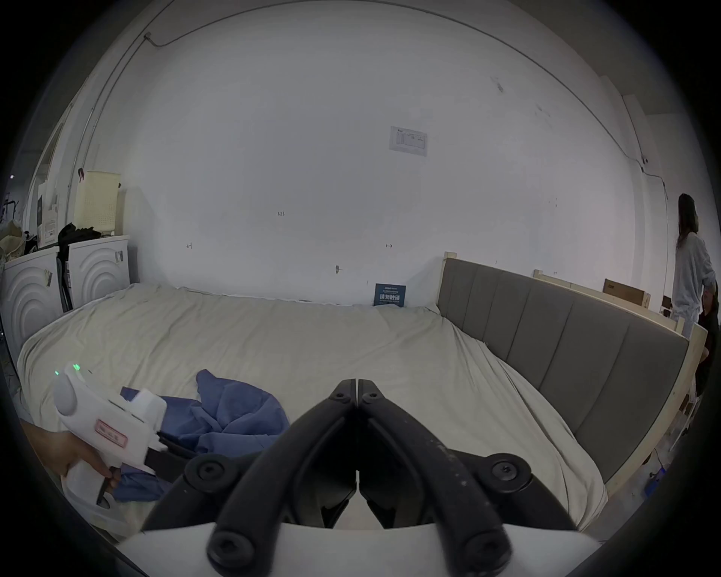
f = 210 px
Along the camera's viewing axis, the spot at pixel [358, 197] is 43.1 inches out.
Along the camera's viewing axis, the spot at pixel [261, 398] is 15.0 inches out.
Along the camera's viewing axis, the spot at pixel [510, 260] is 48.6 inches out.
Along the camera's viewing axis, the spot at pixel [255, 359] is 20.8 inches out.
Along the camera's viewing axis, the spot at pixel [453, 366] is 22.3 inches out.
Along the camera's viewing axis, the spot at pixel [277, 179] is 40.7 inches out.
